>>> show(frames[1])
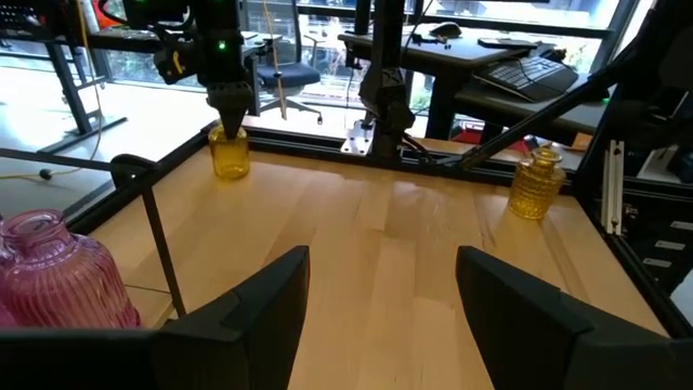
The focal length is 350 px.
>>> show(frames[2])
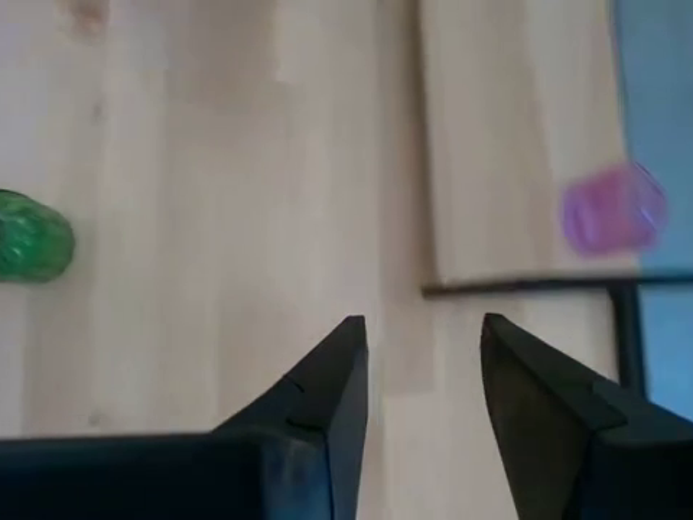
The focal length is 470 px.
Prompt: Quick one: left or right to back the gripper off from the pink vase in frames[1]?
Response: right

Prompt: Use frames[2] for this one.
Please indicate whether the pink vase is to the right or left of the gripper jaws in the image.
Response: right

